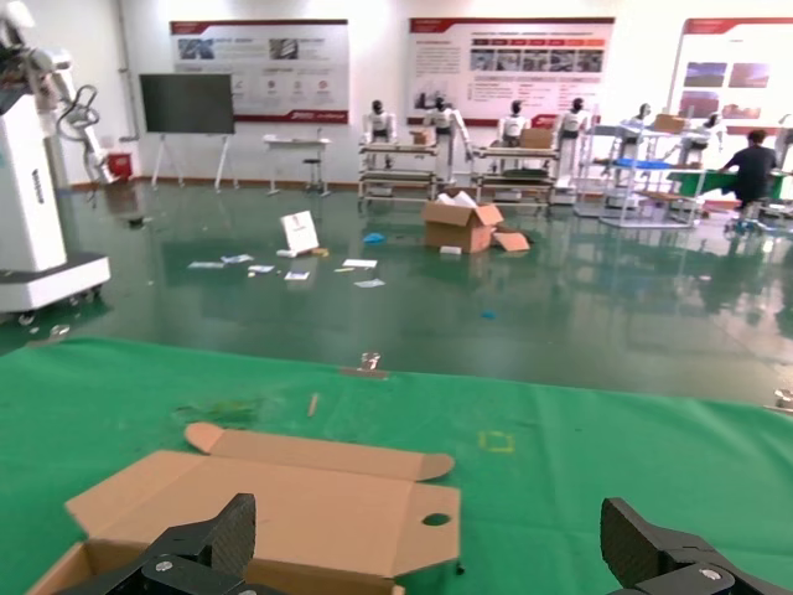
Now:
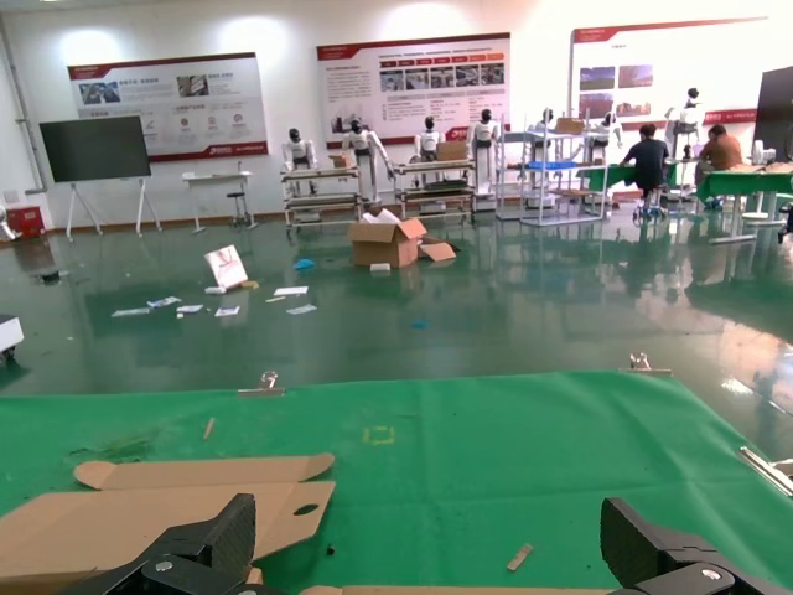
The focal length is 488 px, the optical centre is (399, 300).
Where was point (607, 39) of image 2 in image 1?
[724, 31]
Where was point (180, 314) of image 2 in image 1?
[251, 272]
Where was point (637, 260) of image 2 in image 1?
[722, 276]
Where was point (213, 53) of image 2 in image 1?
[307, 18]
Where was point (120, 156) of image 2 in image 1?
[208, 113]
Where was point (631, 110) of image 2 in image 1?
[738, 113]
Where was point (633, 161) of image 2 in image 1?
[735, 169]
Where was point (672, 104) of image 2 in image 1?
[787, 110]
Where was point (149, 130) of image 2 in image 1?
[237, 90]
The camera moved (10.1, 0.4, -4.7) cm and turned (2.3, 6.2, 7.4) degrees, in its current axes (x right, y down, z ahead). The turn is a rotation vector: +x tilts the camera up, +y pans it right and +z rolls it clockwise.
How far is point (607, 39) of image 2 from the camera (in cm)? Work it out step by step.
Match in image 1: (724, 31)
Lens distortion: small
Corrected for the turn = (724, 31) rotated by (-2.3, -6.2, -7.4) degrees = (615, 38)
Shift in x = 615 - 607 = 8 px, too small to triangulate
Depth ~ 628.7 cm
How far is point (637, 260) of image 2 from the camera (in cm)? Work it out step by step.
Match in image 1: (722, 276)
Lens distortion: small
Corrected for the turn = (722, 276) rotated by (-2.3, -6.2, -7.4) degrees = (646, 261)
Shift in x = 646 - 637 = 9 px, too small to triangulate
Depth ~ 470.7 cm
